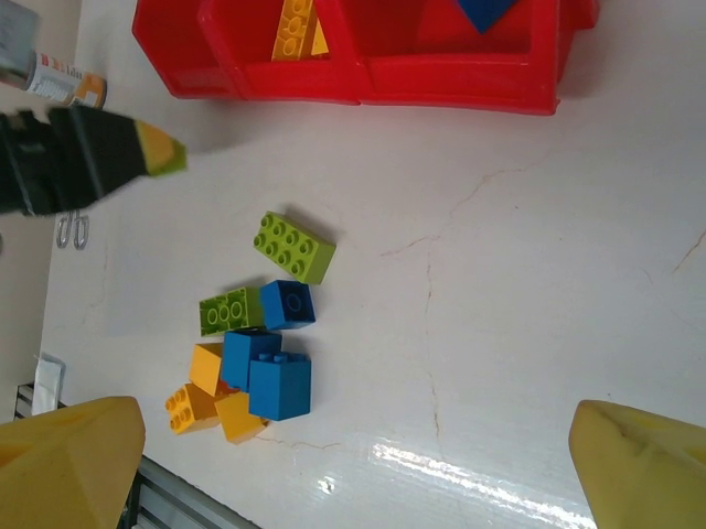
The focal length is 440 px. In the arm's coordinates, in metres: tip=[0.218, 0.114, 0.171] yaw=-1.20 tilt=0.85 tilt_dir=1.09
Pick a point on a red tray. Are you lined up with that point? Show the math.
Red tray: at (395, 39)
Going straight down, the gripper lands at: (545, 364)
Gap right in the picture ≈ -0.071 m
Gap up in the picture ≈ 0.196 m
Picture right, in the arm's axes = (cos(yaw), sin(yaw)) = (cos(-1.20), sin(-1.20)) = (0.362, -0.932)
Picture up, in the arm's axes = (-sin(yaw), cos(yaw)) = (0.932, 0.362)
Move = gap right × picture right + gap up × picture up = -0.071 × (0.362, -0.932) + 0.196 × (0.932, 0.362) = (0.157, 0.137) m
Goal = tip + move = (0.218, 0.114) + (0.157, 0.137) = (0.375, 0.251) m
Length of the move = √(0.157² + 0.137²) = 0.208 m
Lined up (within 0.02 m)? 0.208 ≥ 0.02, so no
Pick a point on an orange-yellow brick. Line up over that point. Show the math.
Orange-yellow brick: at (190, 407)
Going straight down, the gripper lands at: (545, 364)
Gap right in the picture ≈ -0.258 m
Gap up in the picture ≈ -0.047 m
Picture right, in the arm's axes = (cos(yaw), sin(yaw)) = (cos(-1.20), sin(-1.20)) = (0.362, -0.932)
Picture up, in the arm's axes = (-sin(yaw), cos(yaw)) = (0.932, 0.362)
Move = gap right × picture right + gap up × picture up = -0.258 × (0.362, -0.932) + (-0.047) × (0.932, 0.362) = (-0.137, 0.223) m
Goal = tip + move = (0.218, 0.114) + (-0.137, 0.223) = (0.081, 0.337) m
Length of the move = √((-0.137)² + 0.223²) = 0.262 m
Already lined up (within 0.02 m)? 0.262 ≥ 0.02, so no
